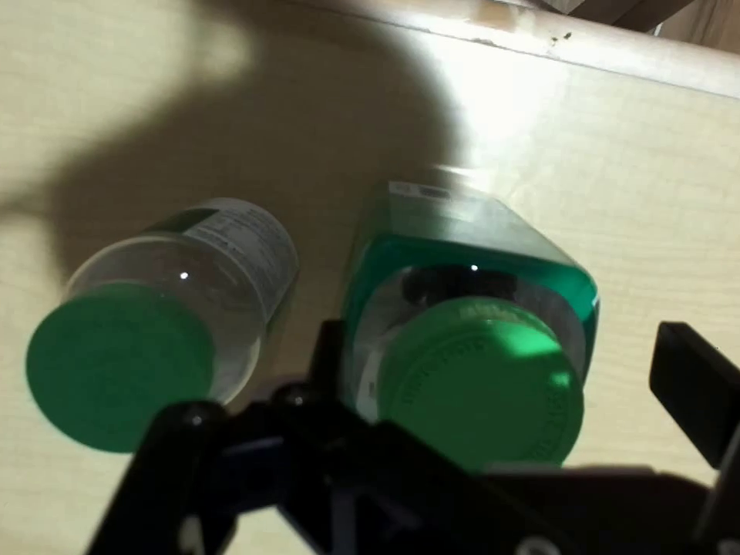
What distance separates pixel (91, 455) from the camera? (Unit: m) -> 0.386 metres
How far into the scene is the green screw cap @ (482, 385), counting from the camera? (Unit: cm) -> 14.9 centimetres
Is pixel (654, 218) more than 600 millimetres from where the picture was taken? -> No
